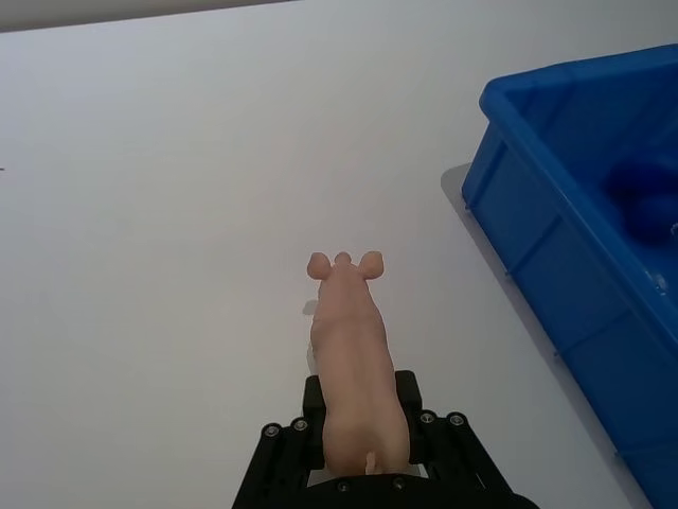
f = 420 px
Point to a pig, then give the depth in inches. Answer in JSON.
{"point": [355, 367], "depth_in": 5.9}
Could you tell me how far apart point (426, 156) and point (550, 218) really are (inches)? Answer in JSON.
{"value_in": 4.1}
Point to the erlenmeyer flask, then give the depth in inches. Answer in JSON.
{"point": null, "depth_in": null}
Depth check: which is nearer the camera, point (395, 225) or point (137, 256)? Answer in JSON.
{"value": "point (137, 256)"}
